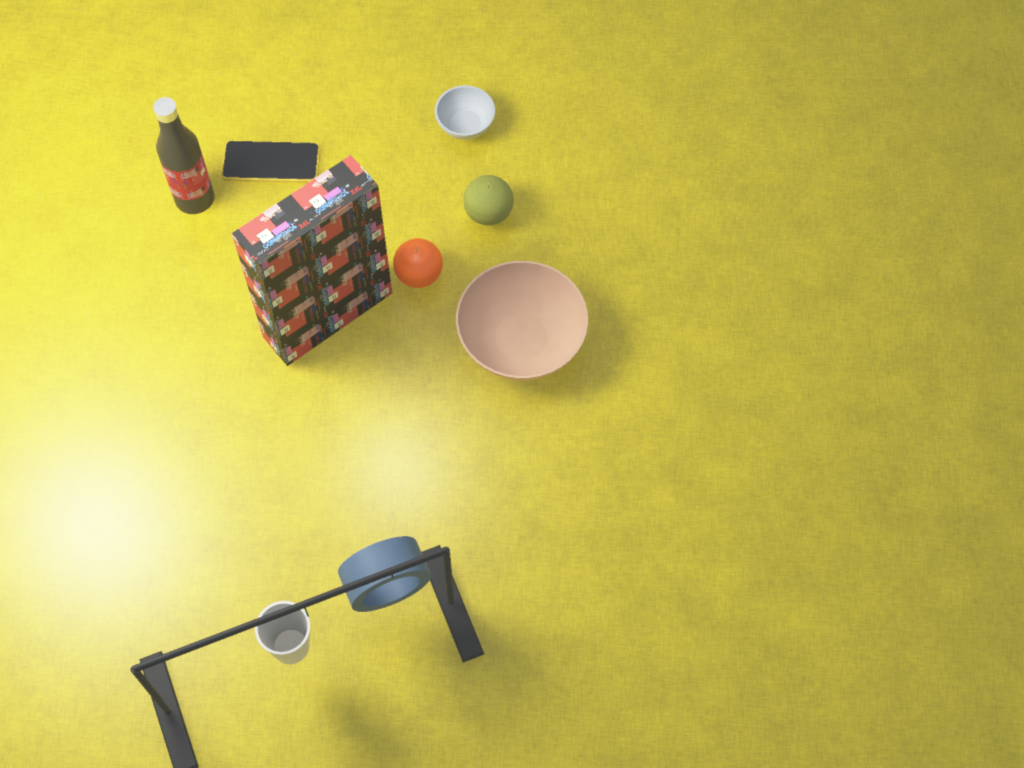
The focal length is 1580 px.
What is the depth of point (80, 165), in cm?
237.6
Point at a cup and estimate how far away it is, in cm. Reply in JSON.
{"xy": [285, 634], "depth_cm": 197.4}
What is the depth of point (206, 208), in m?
2.34
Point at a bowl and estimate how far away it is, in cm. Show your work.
Position in the image: (521, 320)
Edges: (456, 320), (587, 320)
Span in pixels = 587 - 456 = 131 px
Physical span: about 18.4 cm
Distance from the camera = focal length * physical span / span in pixels = 1580 * 18.4 / 131 = 221.9 cm
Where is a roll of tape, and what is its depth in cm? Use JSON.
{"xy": [387, 585], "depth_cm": 198.9}
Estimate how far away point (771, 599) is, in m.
2.09
